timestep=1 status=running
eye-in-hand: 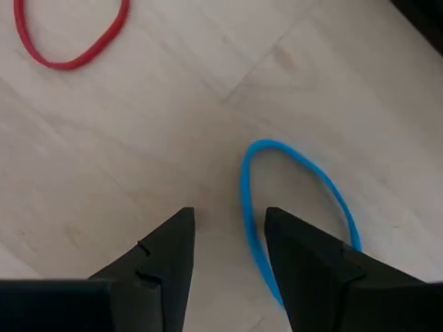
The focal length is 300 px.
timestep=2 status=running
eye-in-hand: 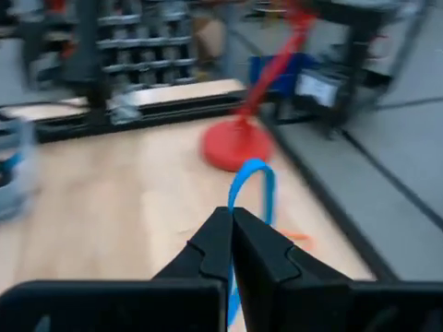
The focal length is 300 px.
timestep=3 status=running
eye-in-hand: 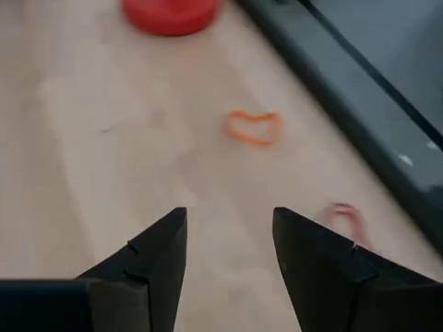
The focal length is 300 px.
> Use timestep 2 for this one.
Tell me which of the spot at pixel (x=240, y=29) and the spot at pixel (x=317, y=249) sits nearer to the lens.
spot at pixel (x=317, y=249)
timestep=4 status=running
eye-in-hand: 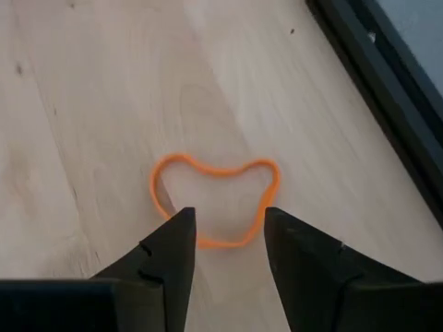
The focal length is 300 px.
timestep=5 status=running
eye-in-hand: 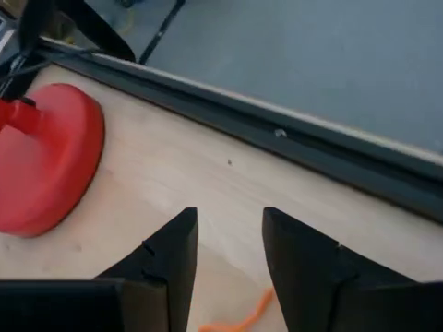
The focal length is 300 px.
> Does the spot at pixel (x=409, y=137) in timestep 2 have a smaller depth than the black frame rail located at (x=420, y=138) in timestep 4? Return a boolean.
false
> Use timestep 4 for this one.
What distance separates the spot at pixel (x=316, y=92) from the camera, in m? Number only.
0.157
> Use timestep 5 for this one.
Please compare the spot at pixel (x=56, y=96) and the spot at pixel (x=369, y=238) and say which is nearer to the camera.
spot at pixel (x=369, y=238)
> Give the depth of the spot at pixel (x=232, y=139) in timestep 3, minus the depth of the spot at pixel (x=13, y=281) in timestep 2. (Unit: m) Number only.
-0.055
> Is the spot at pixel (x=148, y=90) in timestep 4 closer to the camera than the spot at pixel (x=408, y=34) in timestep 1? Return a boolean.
false
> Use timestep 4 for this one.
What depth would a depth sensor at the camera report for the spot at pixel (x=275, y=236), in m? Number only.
0.095
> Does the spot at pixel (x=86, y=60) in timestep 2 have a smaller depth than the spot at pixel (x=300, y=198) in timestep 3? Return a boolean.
false
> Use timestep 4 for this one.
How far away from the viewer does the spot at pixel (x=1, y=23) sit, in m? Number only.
0.172
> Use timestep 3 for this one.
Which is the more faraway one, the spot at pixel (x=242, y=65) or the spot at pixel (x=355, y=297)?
spot at pixel (x=242, y=65)
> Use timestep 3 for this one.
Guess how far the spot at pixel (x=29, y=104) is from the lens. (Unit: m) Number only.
0.328
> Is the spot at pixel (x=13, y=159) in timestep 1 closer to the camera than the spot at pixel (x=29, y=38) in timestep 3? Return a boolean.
true
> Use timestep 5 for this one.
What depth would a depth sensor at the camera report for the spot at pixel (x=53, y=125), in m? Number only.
0.233
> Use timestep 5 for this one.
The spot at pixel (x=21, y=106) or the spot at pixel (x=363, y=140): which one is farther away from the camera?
spot at pixel (x=21, y=106)
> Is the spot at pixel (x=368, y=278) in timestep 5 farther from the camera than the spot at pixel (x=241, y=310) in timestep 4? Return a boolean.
false
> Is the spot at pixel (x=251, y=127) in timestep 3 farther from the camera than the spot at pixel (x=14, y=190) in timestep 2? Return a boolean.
false
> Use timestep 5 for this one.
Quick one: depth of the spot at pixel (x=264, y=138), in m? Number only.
0.161
